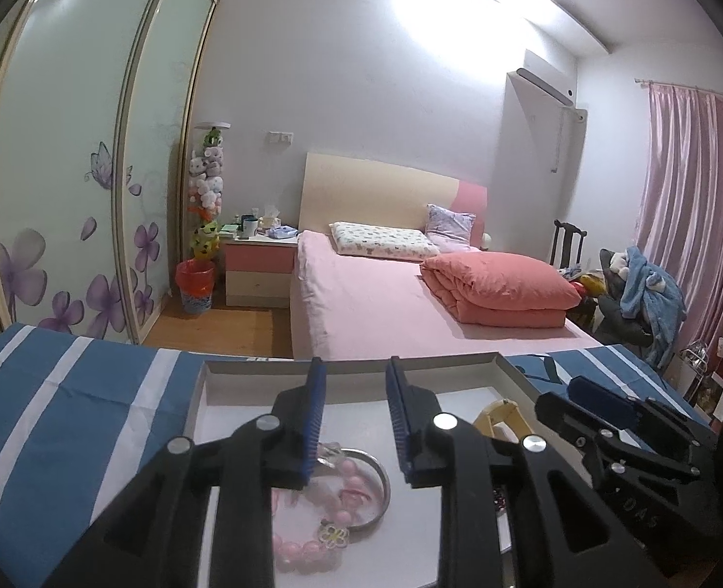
Query: Camera distance of the point at (330, 212) (feet)? Round it.
Result: Approximately 7 feet.
Query: Can you tell how far the point at (421, 177) is from the camera (feet)? Round it.
Result: It's about 7 feet away.
Query: which is nearer, the point at (178, 244) or the point at (168, 399)
Result: Closer: the point at (168, 399)
Query: How far from the camera would you say the point at (308, 266) is (feet)? Round it.
Result: Roughly 5 feet.
Query: The point at (388, 501): more than 0.3 feet from the lens or not?
Result: yes
Query: At what distance from the camera does the point at (481, 314) appear (feet)? Round it.
Result: It's 4 feet away.
